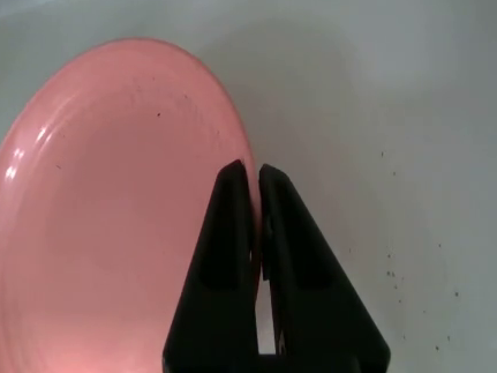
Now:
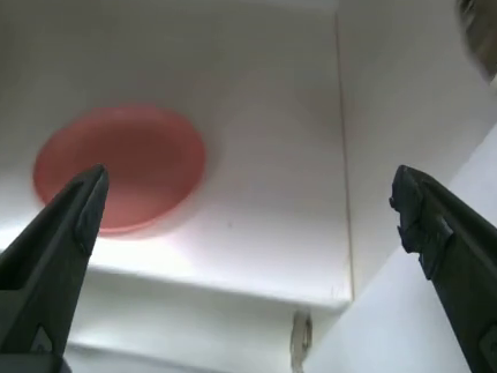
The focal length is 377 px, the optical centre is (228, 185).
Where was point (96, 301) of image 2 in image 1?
out of view
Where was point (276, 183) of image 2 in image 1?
[480, 265]
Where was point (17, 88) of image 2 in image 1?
out of view
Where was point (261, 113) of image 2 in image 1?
[373, 80]
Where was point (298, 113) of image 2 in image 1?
[470, 51]
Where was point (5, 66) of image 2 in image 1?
out of view
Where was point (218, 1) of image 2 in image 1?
out of view
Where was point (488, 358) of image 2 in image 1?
on the gripper
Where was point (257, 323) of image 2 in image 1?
out of view
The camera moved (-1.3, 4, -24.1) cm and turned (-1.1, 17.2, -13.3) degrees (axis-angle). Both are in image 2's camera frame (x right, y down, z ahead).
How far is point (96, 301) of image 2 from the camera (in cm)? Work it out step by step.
Match in image 1: out of view, so can't triangulate
Estimated depth ≈ 57.2 cm
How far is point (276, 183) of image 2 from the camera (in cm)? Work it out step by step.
Match in image 1: (480, 265)
Lens distortion: small
With the camera's turn undone = (480, 265) rotated by (1.1, -17.2, 13.3) degrees = (320, 284)
Disparity in y = 284 − 183 = 101 px
Pixels from centre = 284 − 185 = 99 px
Depth = (focal length × move down − pixels from centre × move ahead) ÷ disparity = (377 × 4 − 99 × (-24.1)) ÷ 101 = (1508 − (-2385.9)) ÷ 101 = 3893.9 ÷ 101 = 38.6 cm
